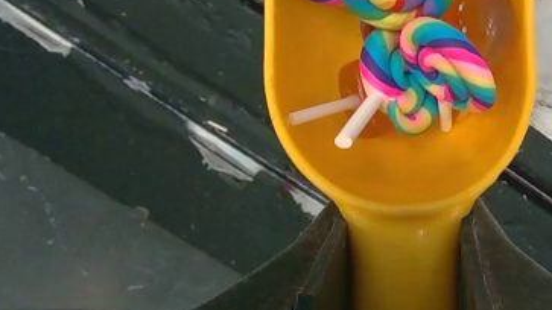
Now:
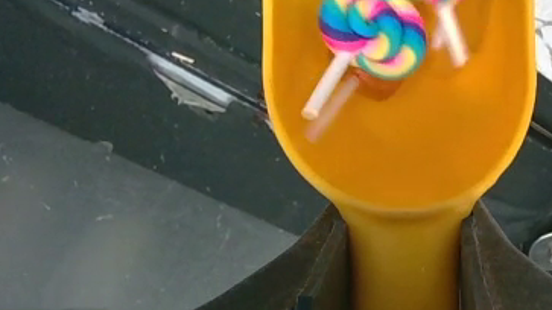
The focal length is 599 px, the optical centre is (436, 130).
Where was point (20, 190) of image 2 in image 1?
[62, 254]
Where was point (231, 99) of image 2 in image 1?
[259, 168]
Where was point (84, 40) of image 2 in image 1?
[131, 106]
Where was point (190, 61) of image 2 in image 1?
[224, 130]
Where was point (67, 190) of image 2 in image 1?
[104, 256]
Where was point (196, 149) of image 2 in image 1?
[224, 219]
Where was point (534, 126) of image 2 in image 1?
out of view
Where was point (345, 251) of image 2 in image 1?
on the gripper
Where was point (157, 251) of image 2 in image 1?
out of view
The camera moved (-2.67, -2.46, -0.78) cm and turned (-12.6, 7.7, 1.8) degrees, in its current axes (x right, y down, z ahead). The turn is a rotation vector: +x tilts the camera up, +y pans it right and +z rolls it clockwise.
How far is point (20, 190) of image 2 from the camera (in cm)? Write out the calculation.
In image 1: (62, 254)
Lens distortion: too large to triangulate
Depth ~ 29.3 cm
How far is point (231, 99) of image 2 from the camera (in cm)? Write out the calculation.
In image 1: (259, 168)
Lens distortion: small
With the camera's turn undone = (259, 168) rotated by (12.6, -7.7, -1.8) degrees = (164, 41)
Shift in x = 164 - 231 = -67 px
Pixels from centre = 164 - 436 = -272 px
Depth = (focal length * move right - pixels from centre * move ahead) / shift = (599 * (-2.67) - (-272) * (-0.78)) / (-67) = (-1599.33 - 212.16) / (-67) = -1811.49 / (-67) = 27.0 cm
